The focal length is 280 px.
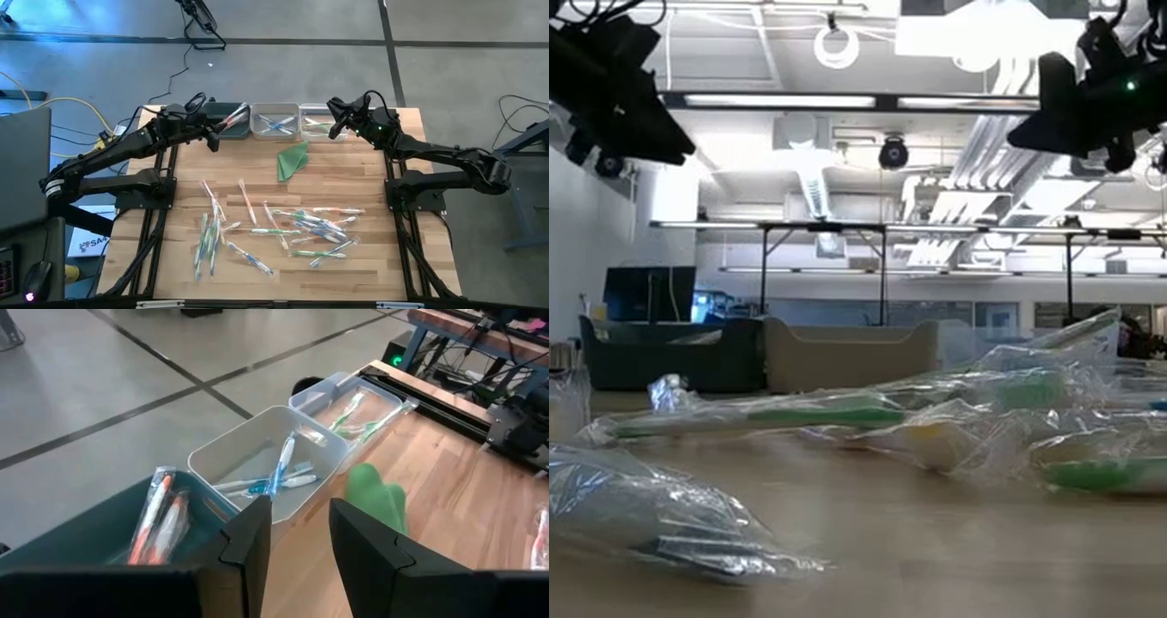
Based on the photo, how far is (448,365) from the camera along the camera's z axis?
99.43 inches

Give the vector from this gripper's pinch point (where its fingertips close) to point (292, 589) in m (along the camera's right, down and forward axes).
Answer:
(0.009, 0.127, 0.216)

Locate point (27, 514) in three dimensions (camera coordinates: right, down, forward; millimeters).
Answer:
(-1092, 214, 1204)

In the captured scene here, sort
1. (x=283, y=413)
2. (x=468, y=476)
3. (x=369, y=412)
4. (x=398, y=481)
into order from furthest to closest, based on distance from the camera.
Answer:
(x=369, y=412) → (x=468, y=476) → (x=398, y=481) → (x=283, y=413)

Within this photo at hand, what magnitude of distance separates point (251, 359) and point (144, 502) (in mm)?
2557

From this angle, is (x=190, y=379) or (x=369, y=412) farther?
(x=190, y=379)

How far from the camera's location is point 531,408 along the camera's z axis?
0.540 m

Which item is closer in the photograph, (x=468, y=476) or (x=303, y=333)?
(x=468, y=476)

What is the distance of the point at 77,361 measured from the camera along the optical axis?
214.2cm

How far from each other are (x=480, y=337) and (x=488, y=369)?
1.541m

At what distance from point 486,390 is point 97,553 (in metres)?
2.863

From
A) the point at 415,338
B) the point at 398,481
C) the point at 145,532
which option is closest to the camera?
the point at 145,532

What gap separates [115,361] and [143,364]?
217mm

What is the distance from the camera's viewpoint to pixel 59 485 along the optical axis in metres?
1.333

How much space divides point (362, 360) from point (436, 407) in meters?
2.662

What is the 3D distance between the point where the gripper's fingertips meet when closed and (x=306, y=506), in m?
0.266

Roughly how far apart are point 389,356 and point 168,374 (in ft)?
5.693

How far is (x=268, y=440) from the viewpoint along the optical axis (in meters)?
0.471

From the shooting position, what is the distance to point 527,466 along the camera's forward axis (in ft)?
1.833

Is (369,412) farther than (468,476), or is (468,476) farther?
(369,412)

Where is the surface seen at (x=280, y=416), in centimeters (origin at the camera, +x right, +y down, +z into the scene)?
(0.6, -8.0, 44.6)

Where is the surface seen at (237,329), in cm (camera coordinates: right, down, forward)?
(-44.0, -153.5, 311.2)

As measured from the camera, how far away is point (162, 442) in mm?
1670

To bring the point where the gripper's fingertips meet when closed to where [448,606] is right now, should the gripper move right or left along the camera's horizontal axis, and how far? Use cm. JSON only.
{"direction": "right", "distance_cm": 1.7}

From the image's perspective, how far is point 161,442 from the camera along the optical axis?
1669 mm

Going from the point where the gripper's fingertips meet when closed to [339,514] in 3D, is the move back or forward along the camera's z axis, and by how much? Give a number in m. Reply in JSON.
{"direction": "back", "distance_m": 0.019}

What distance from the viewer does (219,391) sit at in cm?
216.2
